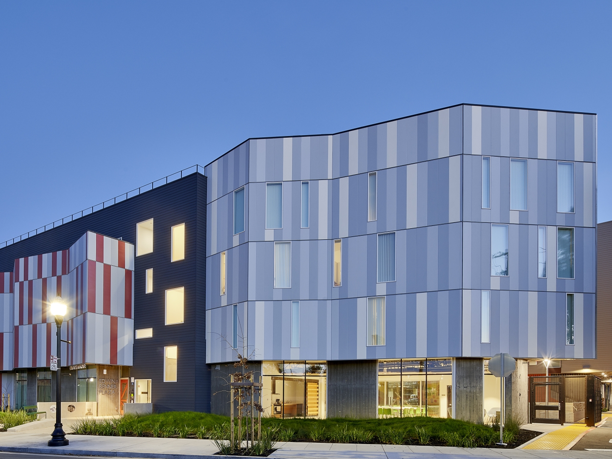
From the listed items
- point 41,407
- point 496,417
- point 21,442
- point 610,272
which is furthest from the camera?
point 610,272

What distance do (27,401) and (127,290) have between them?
14.0 metres

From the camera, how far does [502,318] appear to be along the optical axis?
29777 mm

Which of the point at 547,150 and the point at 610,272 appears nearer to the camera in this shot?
the point at 547,150

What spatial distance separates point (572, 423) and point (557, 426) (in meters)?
2.80

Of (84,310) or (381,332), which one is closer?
(381,332)

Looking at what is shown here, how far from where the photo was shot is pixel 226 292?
35.3 meters

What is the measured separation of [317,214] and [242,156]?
5356mm

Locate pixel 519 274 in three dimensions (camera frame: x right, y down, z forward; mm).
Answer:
(9650, 2027, 30334)

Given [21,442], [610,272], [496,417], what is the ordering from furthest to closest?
[610,272] → [496,417] → [21,442]

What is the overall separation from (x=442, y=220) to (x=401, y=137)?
4.60 metres

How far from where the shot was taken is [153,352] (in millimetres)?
38816

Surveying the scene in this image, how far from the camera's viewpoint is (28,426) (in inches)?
1158

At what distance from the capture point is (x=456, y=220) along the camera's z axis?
30.2 m

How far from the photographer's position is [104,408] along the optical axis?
130 feet

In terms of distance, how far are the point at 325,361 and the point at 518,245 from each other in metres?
10.9

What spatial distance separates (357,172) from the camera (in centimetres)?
3305

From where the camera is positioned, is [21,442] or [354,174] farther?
[354,174]

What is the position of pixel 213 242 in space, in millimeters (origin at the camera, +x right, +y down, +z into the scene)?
(-5226, 756, 36914)

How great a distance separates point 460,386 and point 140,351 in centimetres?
1990

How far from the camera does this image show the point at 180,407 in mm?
36031

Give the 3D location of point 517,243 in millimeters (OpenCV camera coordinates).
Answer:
(9581, 628, 30533)

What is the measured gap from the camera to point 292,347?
3305 centimetres
